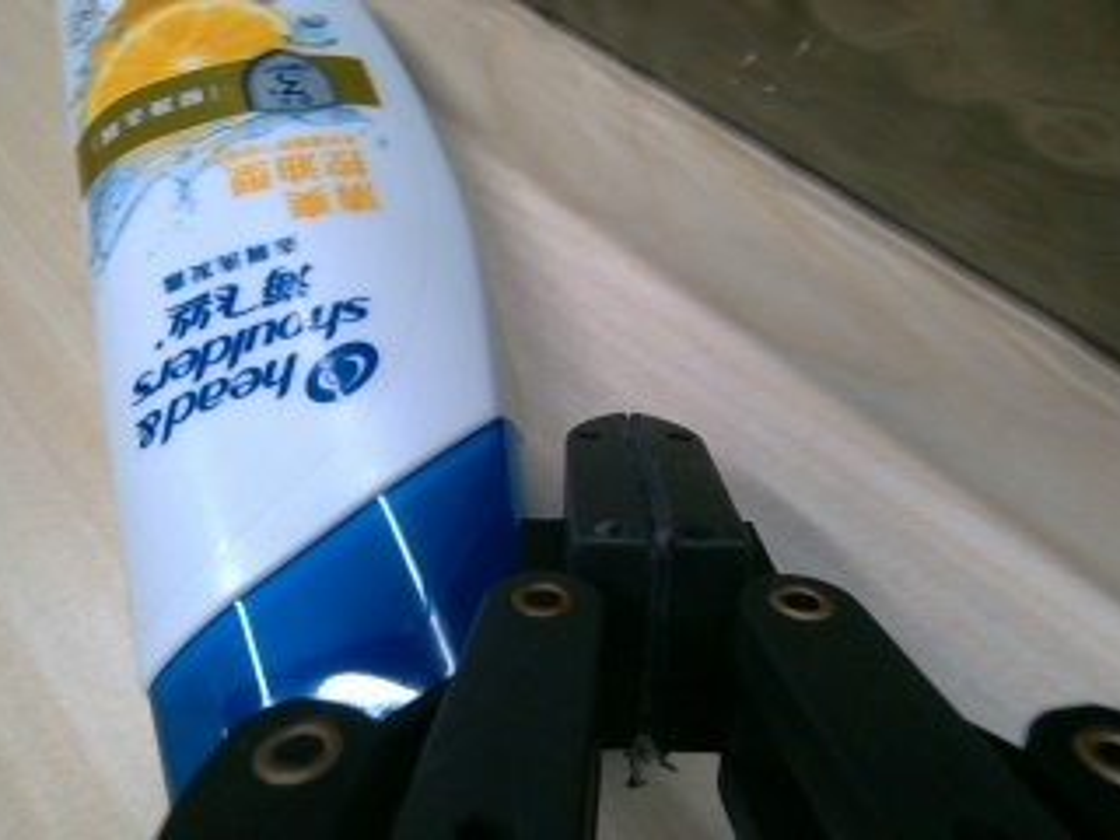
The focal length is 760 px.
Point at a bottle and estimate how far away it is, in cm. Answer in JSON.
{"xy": [313, 439], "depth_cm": 10.5}
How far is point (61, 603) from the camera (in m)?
0.13
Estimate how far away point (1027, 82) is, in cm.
9.7
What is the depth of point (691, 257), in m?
0.14
